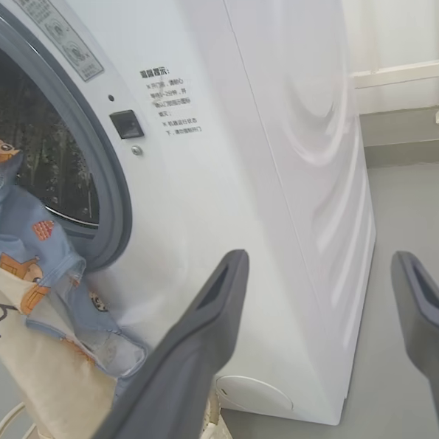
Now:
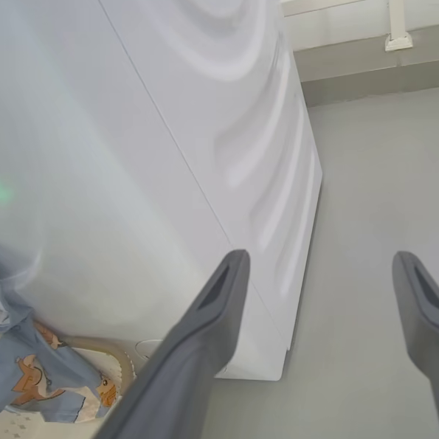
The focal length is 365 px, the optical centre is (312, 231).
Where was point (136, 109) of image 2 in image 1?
[274, 199]
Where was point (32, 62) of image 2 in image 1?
[224, 172]
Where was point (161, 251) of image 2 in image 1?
[272, 305]
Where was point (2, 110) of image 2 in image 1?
[188, 198]
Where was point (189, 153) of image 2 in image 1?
[298, 227]
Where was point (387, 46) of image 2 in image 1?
[438, 119]
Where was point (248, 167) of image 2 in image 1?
[329, 234]
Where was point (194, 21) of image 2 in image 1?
[307, 124]
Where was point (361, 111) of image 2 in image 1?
[411, 176]
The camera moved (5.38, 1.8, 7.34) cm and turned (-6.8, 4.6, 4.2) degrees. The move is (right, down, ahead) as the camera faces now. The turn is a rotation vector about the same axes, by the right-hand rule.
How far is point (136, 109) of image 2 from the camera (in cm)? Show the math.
In image 1: (274, 199)
Lens distortion: small
Without the rotation = (274, 199) rotated by (6.8, -4.6, -4.2) degrees = (239, 158)
Disparity in x = 239 − 136 = 103 px
Pixels from centre = 239 − 312 = -73 px
Depth = (focal length × move right − pixels from centre × move ahead) / disparity = (365 × 5.38 − (-73) × 7.34) / 103 = (1963.7 − (-535.82)) / 103 = 2499.52 / 103 = 24.3 cm
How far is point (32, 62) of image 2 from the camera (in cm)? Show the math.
In image 1: (224, 172)
Lens distortion: too large to triangulate
Estimated depth ≈ 18.2 cm
